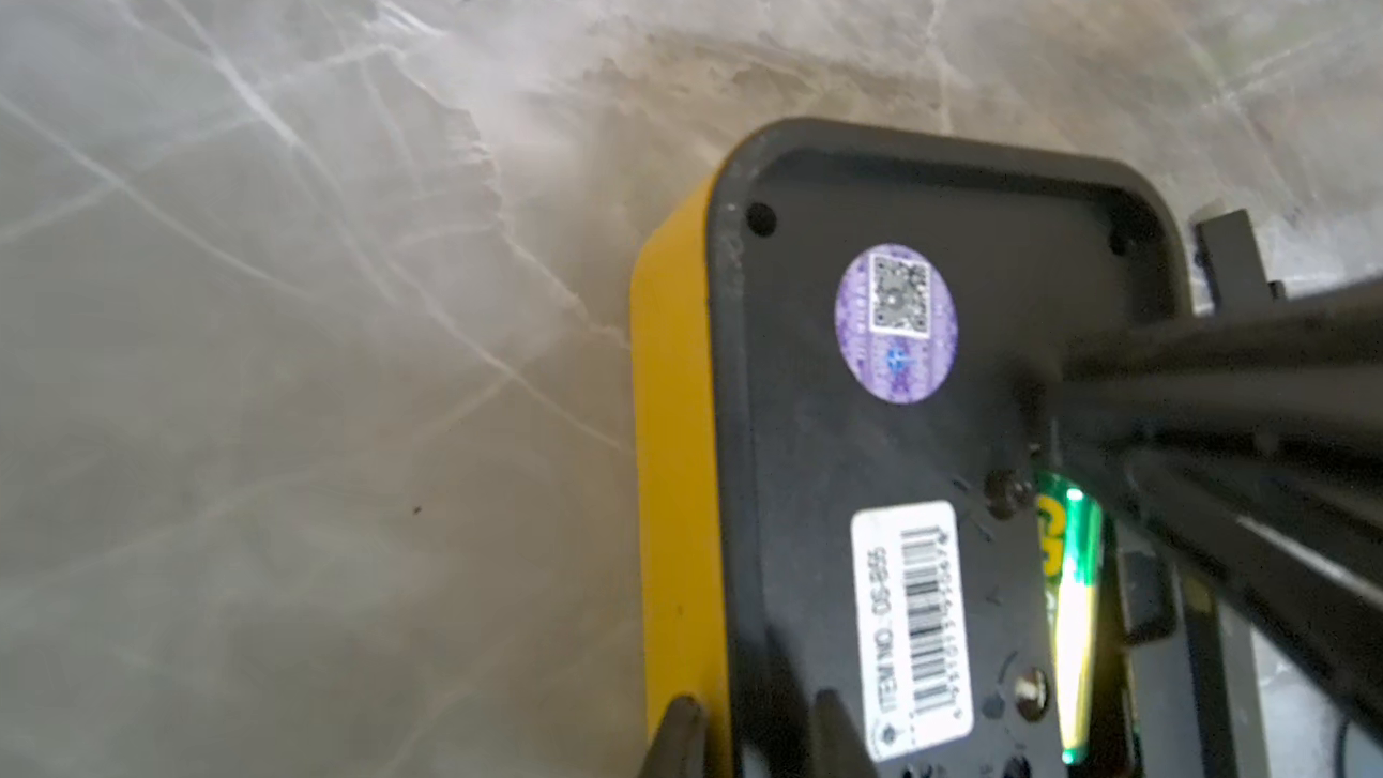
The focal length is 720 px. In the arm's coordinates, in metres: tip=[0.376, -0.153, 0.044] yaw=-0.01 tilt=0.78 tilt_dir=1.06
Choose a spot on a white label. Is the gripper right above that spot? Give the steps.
White label: at (912, 627)
Going straight down, the gripper lands at: (750, 740)
Gap right in the image: about 0.026 m
Gap up in the image: about 0.011 m
Image right, in the arm's axes = (cos(yaw), sin(yaw)) = (cos(-0.01), sin(-0.01)) = (1.000, -0.010)
Image up, in the arm's axes = (-sin(yaw), cos(yaw)) = (0.010, 1.000)
Move = gap right * image right + gap up * image up = 0.026 * (1.000, -0.010) + 0.011 * (0.010, 1.000) = (0.026, 0.011) m
New position = tip + move = (0.376, -0.153) + (0.026, 0.011) = (0.402, -0.142) m
Length of the move = sqrt(0.026^2 + 0.011^2) = 0.028 m
Lined up (within 0.02 m)? 0.028 >= 0.02, so no
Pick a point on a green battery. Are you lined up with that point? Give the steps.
Green battery: at (1072, 610)
Going straight down, the gripper lands at: (750, 740)
Gap right in the image: about 0.059 m
Gap up in the image: about 0.012 m
Image right, in the arm's axes = (cos(yaw), sin(yaw)) = (cos(-0.01), sin(-0.01)) = (1.000, -0.010)
Image up, in the arm's axes = (-sin(yaw), cos(yaw)) = (0.010, 1.000)
Move = gap right * image right + gap up * image up = 0.059 * (1.000, -0.010) + 0.012 * (0.010, 1.000) = (0.059, 0.011) m
New position = tip + move = (0.376, -0.153) + (0.059, 0.011) = (0.435, -0.142) m
Length of the move = sqrt(0.059^2 + 0.011^2) = 0.060 m
Lined up (within 0.02 m)? 0.060 >= 0.02, so no
